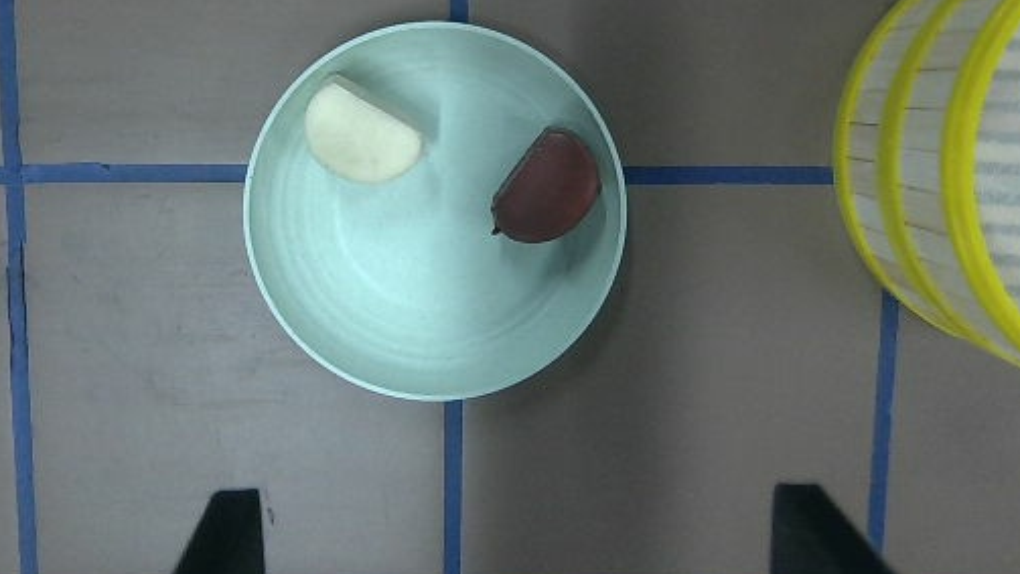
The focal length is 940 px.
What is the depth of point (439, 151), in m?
0.510
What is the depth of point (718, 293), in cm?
52.0
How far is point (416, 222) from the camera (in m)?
0.514
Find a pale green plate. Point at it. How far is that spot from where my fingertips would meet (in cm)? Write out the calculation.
Where the fingertips would meet: at (512, 518), depth ≈ 16.0 cm
Pale green plate: at (390, 280), depth ≈ 51.7 cm
Forward = object depth - fingertip depth = 51.7 - 16.0 = 35.7 cm
Right of the fingertips ≈ -4.1 cm
Down from the fingertips ≈ -0.1 cm
Distance = √(forward² + right² + down²) = √(35.7² + (-4.1)² + (-0.1)²) = 35.9 cm
